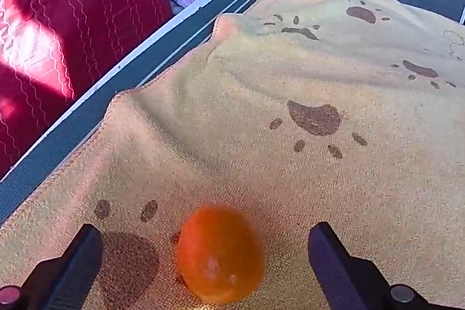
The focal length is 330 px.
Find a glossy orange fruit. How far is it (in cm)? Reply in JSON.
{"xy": [218, 249], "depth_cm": 12.8}
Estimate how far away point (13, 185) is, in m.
0.188
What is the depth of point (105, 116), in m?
0.227
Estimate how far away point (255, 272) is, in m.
0.131
